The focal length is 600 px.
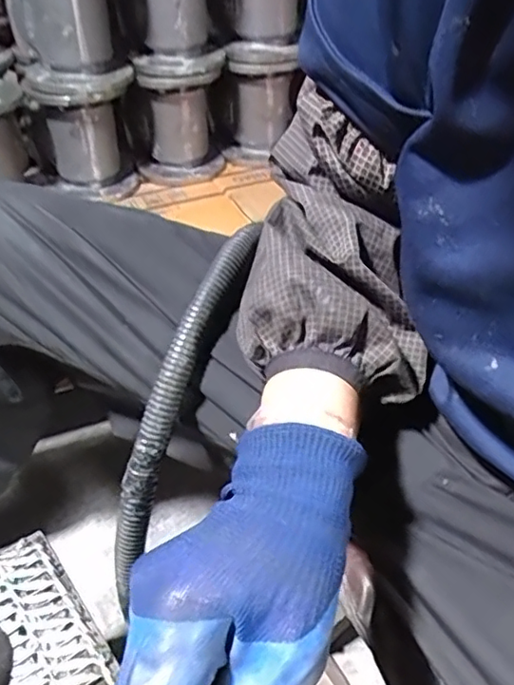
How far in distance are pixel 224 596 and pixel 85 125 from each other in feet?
3.27

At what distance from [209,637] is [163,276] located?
0.930 ft

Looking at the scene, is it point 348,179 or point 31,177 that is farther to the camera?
point 31,177

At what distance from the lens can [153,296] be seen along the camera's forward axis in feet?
1.39

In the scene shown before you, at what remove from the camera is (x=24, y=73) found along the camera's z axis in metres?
1.03

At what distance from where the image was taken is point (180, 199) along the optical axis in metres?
1.17

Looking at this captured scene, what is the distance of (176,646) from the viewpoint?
0.20 m

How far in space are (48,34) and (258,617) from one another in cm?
98.5

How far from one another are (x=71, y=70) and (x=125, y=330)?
743mm

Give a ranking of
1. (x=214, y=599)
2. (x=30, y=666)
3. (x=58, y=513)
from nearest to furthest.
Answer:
(x=214, y=599), (x=30, y=666), (x=58, y=513)

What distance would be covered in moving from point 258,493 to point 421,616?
11.7cm

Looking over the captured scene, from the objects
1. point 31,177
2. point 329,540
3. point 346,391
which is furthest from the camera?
point 31,177

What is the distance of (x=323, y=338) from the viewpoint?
290 millimetres

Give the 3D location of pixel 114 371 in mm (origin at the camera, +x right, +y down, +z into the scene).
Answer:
(-99, 21, 414)

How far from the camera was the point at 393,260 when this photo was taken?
0.32m

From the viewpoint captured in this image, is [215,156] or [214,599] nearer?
[214,599]

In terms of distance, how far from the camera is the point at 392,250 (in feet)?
1.03

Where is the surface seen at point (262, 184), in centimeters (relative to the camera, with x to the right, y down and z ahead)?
(1.1, -29.4, 113.4)

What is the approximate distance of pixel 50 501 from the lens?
0.76 meters

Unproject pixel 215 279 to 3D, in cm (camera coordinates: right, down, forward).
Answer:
(-2.7, -4.1, 39.2)

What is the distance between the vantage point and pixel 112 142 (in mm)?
1128

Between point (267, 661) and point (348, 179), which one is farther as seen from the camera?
point (348, 179)

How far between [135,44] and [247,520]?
1075 mm
